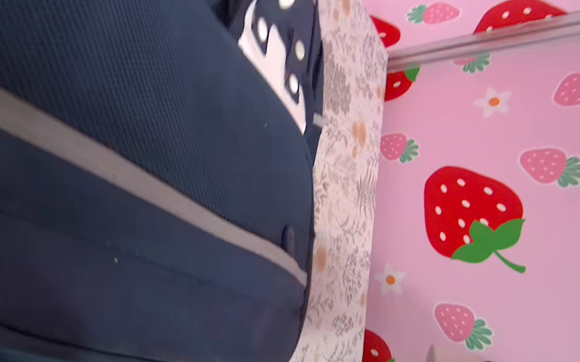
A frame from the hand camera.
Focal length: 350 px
Operator: Depth to the point at x=162, y=310, please. Report lengths in cm.
Robot: 13.6 cm
Operator: Depth to the point at x=122, y=140, please. Report lengths in cm.
Robot: 12.3 cm
Operator: Depth to the point at x=47, y=157, please. Report lengths in cm.
Robot: 9.9 cm
Operator: Depth to the point at x=442, y=114, please. Report lengths in cm.
Robot: 82.8 cm
